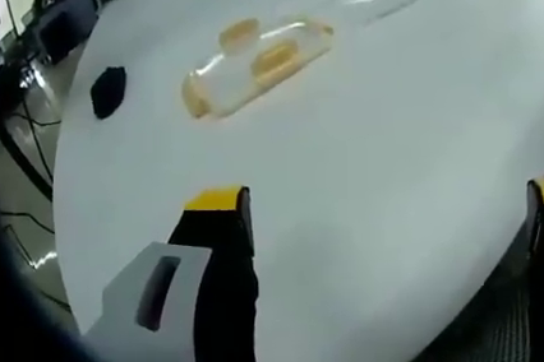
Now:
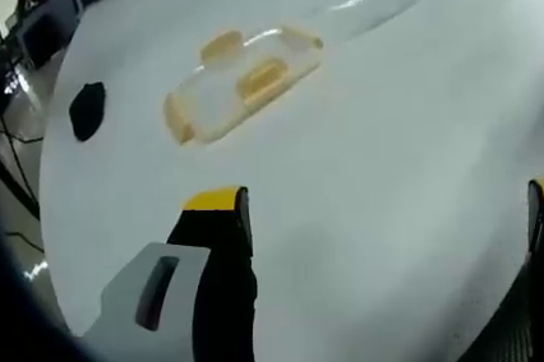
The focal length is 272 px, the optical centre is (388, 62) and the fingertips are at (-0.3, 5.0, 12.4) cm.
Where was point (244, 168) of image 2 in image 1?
[255, 149]
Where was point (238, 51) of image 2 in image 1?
[253, 37]
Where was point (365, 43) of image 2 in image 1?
[376, 32]
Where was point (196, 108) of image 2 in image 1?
[211, 85]
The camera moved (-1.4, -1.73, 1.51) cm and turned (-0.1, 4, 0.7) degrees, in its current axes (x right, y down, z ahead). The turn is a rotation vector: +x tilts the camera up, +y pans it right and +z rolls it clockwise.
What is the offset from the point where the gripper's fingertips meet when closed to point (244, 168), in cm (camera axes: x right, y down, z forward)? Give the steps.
In image 1: (255, 149)
Lens distortion: too large to triangulate
Estimated depth ≈ 18.8 cm
Right of the camera ≈ -11.8 cm
Down from the camera ≈ 8.8 cm
From the fingertips = (right, down, depth) - fingertips = (-11.8, 8.8, 18.8) - (-0.3, 5.0, 12.4) = (-11.5, 3.8, 6.4) cm
Between the fingers? no
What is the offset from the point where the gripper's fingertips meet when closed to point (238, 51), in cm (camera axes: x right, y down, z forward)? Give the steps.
In image 1: (253, 37)
Lens distortion: too large to triangulate
Estimated depth ≈ 30.4 cm
Right of the camera ≈ -18.9 cm
Down from the camera ≈ -1.3 cm
From the fingertips = (right, down, depth) - fingertips = (-18.9, -1.3, 30.4) - (-0.3, 5.0, 12.4) = (-18.6, -6.3, 18.0) cm
Between the fingers? no
